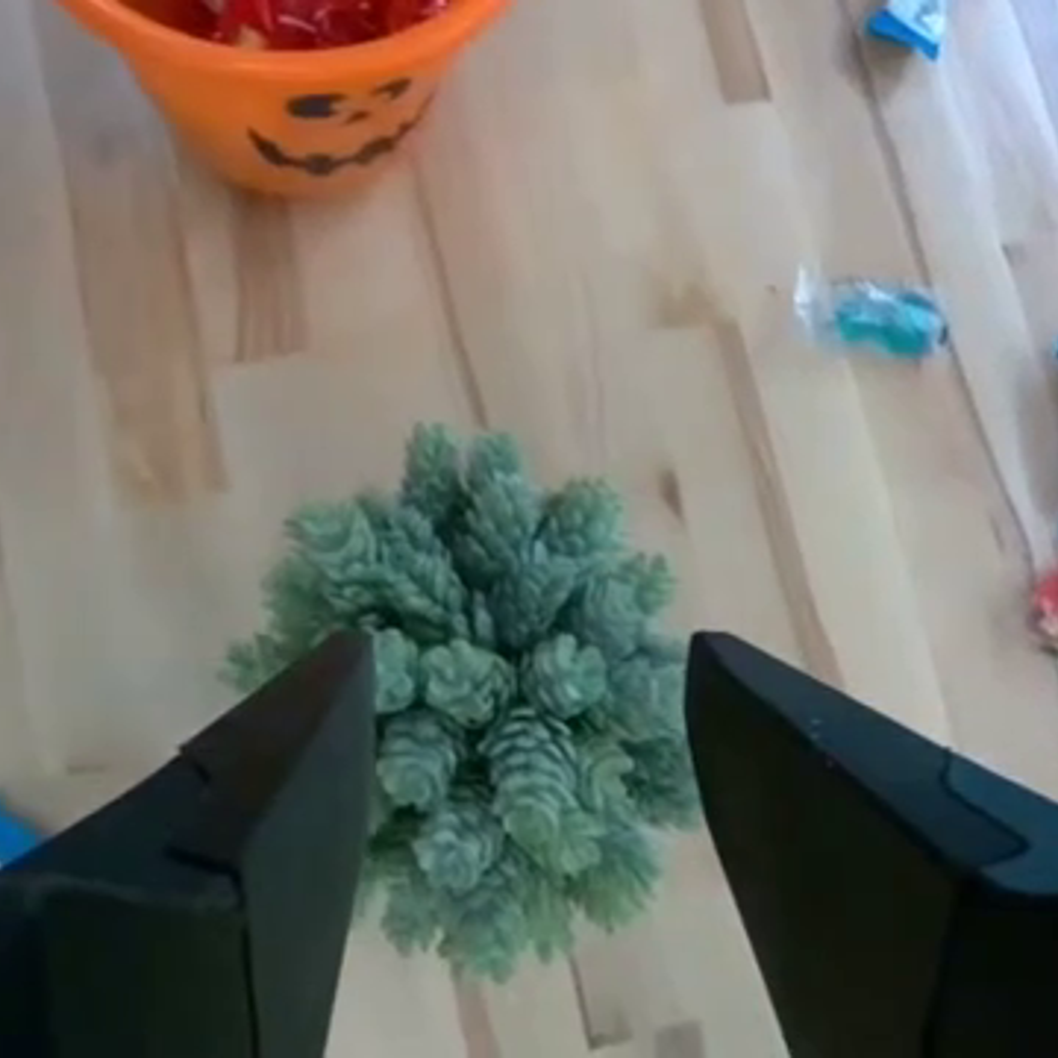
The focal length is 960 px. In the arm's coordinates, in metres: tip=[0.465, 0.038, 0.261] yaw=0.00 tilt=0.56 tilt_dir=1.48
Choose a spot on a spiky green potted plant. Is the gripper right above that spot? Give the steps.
Spiky green potted plant: pixel (486, 747)
Where the gripper would land: (481, 703)
Offset right in the image: about 0.001 m
Offset up in the image: about -0.011 m
Image right, in the arm's axes = (cos(yaw), sin(yaw)) = (cos(0.00), sin(0.00)) = (1.000, 0.000)
Image up, in the arm's axes = (-sin(yaw), cos(yaw)) = (0.000, 1.000)
Move = offset right * image right + offset up * image up = 0.001 * (1.000, 0.000) + (-0.011) * (0.000, 1.000) = (0.001, -0.011) m
Goal = tip + move = (0.465, 0.038) + (0.001, -0.011) = (0.466, 0.027) m
Length of the move = sqrt(0.001^2 + (-0.011)^2) = 0.011 m
Lined up (within 0.02 m)? 0.011 < 0.02, so yes
